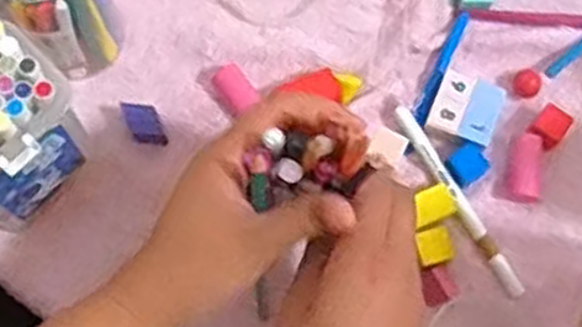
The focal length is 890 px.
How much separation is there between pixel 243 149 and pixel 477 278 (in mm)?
193

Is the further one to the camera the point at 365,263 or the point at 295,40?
the point at 295,40

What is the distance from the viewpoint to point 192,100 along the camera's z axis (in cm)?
57.1

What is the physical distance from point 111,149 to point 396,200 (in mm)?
203

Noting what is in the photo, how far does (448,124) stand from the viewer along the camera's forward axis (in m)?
0.557

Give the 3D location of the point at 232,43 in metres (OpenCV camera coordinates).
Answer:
(-0.038, -0.078, 0.578)

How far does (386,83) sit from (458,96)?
4.7cm

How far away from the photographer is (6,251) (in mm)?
547

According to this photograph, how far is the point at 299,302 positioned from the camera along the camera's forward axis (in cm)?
42.6

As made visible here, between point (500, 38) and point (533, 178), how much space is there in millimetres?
99

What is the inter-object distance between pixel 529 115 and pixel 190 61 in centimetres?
22.1

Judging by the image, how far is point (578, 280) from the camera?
54.7cm

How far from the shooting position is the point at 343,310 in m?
0.411

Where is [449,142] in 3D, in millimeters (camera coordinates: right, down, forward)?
(99, -13, 560)

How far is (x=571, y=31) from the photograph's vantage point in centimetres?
58.7

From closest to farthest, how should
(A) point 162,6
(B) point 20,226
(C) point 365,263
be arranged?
(C) point 365,263 → (B) point 20,226 → (A) point 162,6

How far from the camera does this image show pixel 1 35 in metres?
0.440

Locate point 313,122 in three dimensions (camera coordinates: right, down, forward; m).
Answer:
(0.011, -0.020, 0.432)

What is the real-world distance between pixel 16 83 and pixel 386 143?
215 millimetres

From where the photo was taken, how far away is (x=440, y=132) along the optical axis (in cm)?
55.8

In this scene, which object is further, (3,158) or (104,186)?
(104,186)

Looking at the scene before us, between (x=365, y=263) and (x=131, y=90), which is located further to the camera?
(x=131, y=90)

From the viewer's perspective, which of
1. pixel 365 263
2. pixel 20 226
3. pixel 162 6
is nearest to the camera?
pixel 365 263
